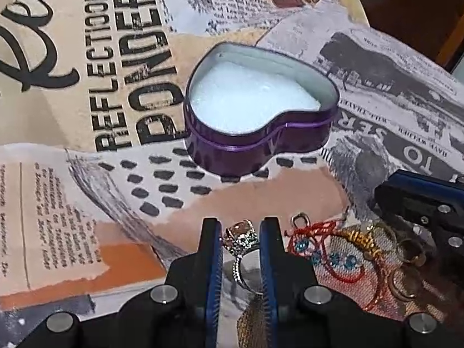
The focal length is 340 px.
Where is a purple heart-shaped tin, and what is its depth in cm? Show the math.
Location: (298, 132)
Edges: (186, 97), (328, 135)
Span in the image = √((328 − 186)² + (135 − 97)²) = 147 px
True span ≈ 9.5 cm
Distance = focal length × true span ÷ span in the image = 340 × 9.5 ÷ 147 = 22.0 cm
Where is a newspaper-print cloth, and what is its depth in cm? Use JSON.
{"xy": [30, 179], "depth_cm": 15.3}
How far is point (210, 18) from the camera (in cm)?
32.1
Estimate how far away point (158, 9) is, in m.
0.305
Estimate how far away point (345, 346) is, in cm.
6.0
